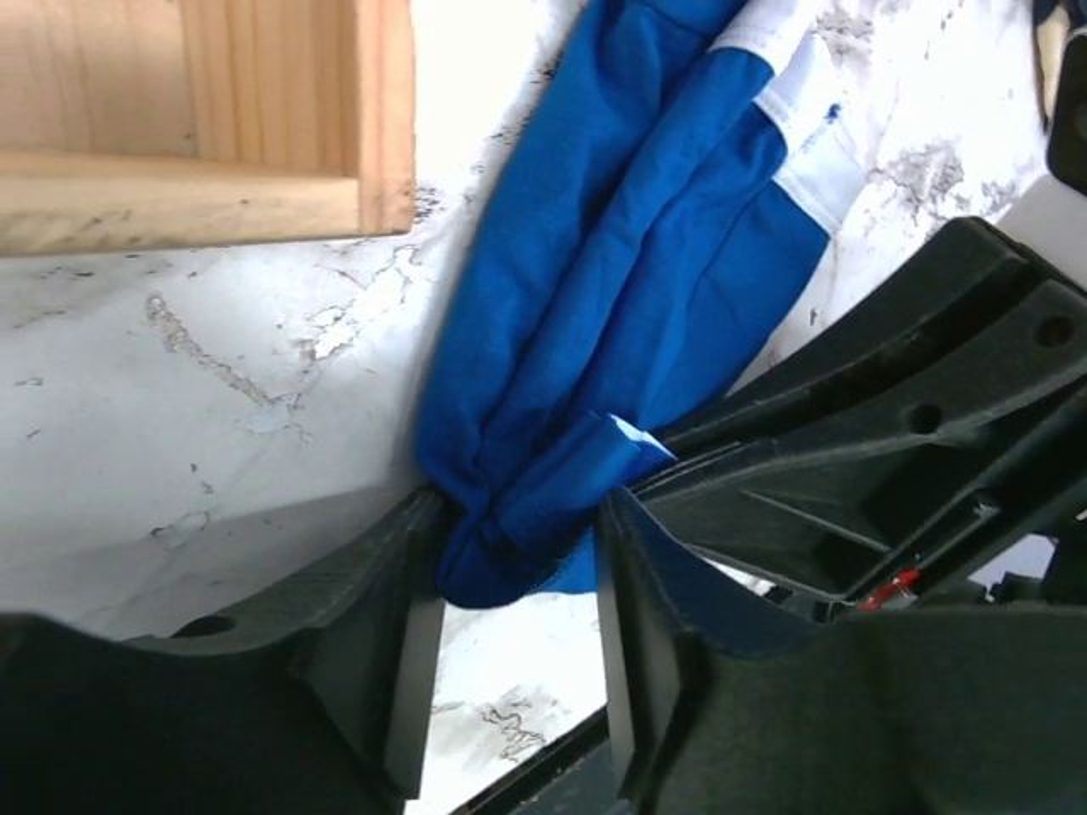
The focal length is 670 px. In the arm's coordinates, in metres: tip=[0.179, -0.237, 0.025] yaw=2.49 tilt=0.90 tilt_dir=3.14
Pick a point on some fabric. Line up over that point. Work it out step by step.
Fabric: at (673, 191)
Spot straight below the gripper: (519, 500)
Gap right in the picture: about 0.044 m
Gap up in the picture: about 0.065 m
Picture right, in the arm's axes = (cos(yaw), sin(yaw)) = (cos(2.49), sin(2.49)) = (-0.795, 0.606)
Picture up, in the arm's axes = (-sin(yaw), cos(yaw)) = (-0.606, -0.795)
Move = gap right * picture right + gap up * picture up = 0.044 * (-0.795, 0.606) + 0.065 * (-0.606, -0.795) = (-0.074, -0.025) m
Target = tip + move = (0.179, -0.237) + (-0.074, -0.025) = (0.105, -0.262) m
Distance to move = sqrt((-0.074)^2 + (-0.025)^2) = 0.078 m
Lined up before the move (within 0.02 m)? 0.078 >= 0.02, so no
